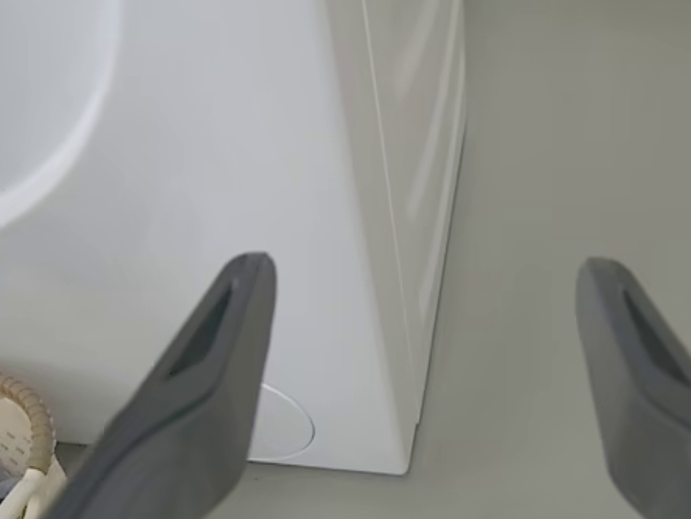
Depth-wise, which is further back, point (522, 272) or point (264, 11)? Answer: point (522, 272)
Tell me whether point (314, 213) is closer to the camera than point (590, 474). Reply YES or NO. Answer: YES.
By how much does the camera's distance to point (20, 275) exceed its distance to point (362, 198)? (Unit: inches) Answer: 2.9
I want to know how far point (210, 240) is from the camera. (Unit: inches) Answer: 14.9
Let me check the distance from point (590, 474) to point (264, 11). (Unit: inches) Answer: 15.4
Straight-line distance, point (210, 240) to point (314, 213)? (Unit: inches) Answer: 2.3
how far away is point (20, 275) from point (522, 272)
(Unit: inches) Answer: 15.3
